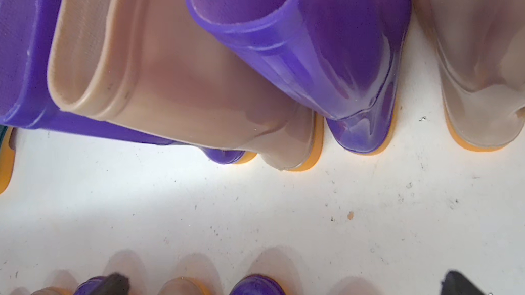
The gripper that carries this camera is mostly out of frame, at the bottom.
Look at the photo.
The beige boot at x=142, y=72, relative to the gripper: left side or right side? Left, I think.
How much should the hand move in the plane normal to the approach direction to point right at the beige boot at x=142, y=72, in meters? Move the gripper 0.068 m left and 0.027 m up.
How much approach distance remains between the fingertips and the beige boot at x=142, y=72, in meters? 0.084 m or so.
